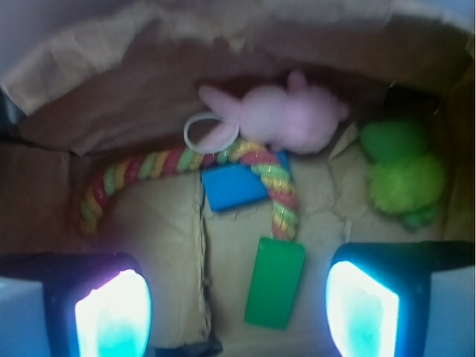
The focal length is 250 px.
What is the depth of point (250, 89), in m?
0.147
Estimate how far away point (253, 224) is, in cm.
18.2
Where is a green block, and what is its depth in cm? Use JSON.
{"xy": [276, 282], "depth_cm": 16.3}
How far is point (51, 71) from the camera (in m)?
0.089
